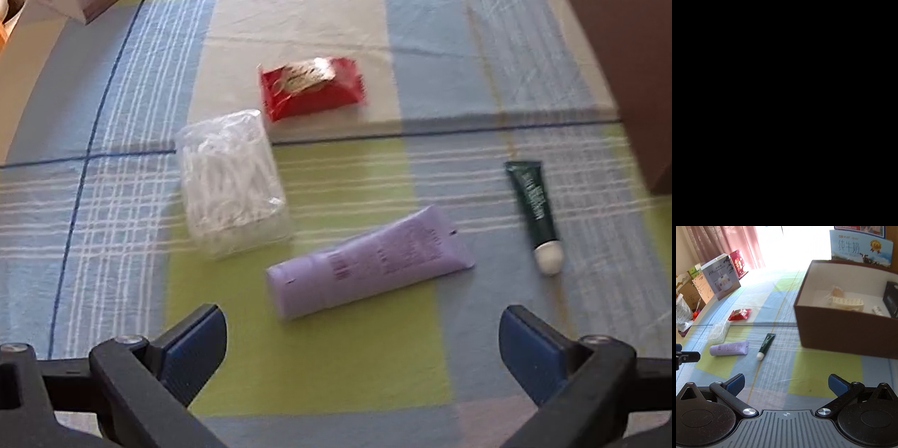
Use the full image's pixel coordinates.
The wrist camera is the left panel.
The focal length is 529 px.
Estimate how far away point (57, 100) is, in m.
0.37
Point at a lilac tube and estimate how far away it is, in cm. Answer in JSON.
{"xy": [370, 262], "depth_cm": 27.0}
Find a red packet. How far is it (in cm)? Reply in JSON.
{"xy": [312, 86], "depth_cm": 33.6}
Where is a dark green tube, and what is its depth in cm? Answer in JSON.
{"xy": [533, 206], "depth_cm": 30.7}
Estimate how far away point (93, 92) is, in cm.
37.1
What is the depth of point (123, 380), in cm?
8.0
